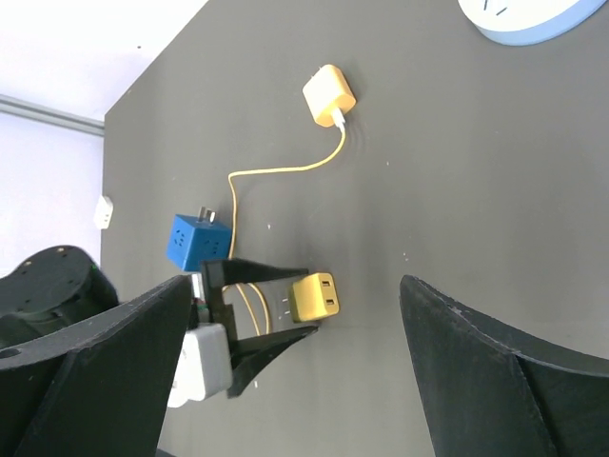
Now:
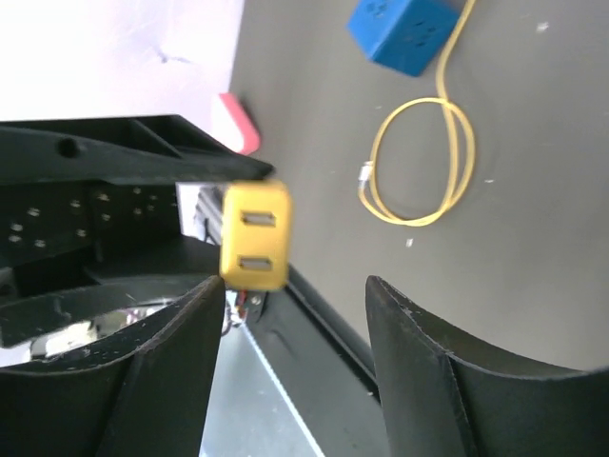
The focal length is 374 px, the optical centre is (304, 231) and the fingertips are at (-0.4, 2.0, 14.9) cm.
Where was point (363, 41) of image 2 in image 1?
[177, 261]
